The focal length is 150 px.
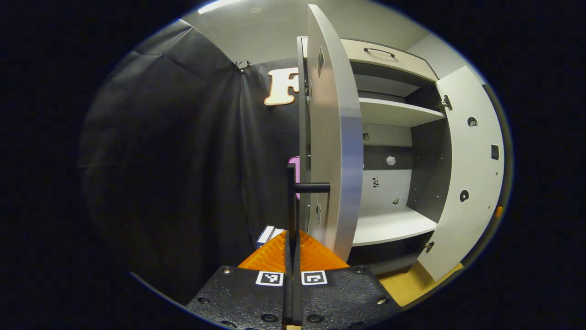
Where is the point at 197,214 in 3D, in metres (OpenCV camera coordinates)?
(-0.447, 0.249, 0.549)

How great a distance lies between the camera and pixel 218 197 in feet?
2.17

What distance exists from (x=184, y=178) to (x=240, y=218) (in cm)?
40.7

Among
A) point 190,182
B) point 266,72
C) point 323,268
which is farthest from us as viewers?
point 266,72

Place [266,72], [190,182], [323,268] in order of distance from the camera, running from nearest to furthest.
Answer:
[323,268]
[190,182]
[266,72]

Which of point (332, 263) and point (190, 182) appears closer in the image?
point (332, 263)

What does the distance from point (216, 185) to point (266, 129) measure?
0.41m

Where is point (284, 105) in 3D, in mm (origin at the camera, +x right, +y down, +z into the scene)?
(-37, -352, 671)

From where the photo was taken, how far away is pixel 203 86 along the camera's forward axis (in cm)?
54.5

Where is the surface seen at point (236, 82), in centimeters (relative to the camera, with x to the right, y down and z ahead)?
(-33.3, -57.7, 68.7)

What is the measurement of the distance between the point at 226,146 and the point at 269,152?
9.02 inches

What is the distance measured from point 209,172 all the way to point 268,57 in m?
0.84

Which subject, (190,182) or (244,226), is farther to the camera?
(244,226)

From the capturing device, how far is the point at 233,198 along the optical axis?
728mm

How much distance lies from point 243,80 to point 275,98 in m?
0.26

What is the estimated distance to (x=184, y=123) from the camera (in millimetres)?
493

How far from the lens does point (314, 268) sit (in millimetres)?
68

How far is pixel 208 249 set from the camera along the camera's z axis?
1.836ft

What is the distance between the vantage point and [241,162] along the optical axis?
74.1cm

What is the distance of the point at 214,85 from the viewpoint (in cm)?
61.1

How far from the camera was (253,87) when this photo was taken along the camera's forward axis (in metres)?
0.68

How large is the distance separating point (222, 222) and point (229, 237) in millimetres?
114

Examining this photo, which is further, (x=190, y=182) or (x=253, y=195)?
(x=253, y=195)
